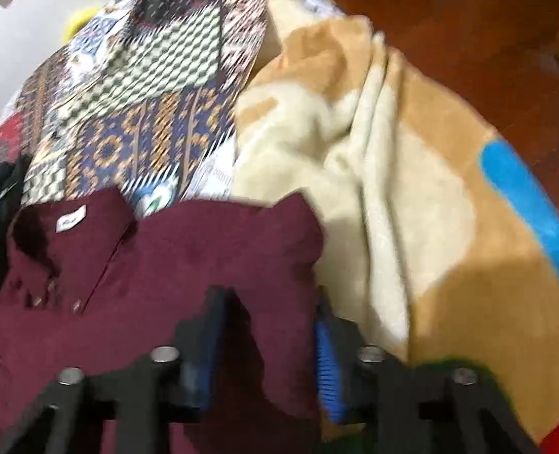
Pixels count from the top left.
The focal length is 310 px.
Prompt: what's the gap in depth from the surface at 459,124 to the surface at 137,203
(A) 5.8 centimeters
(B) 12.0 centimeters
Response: B

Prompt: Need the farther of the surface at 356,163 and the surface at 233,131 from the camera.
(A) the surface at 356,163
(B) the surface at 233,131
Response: B

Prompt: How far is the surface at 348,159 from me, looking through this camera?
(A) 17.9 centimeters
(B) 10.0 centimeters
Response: A

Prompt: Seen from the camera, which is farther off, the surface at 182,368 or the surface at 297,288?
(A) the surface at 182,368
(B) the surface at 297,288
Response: B

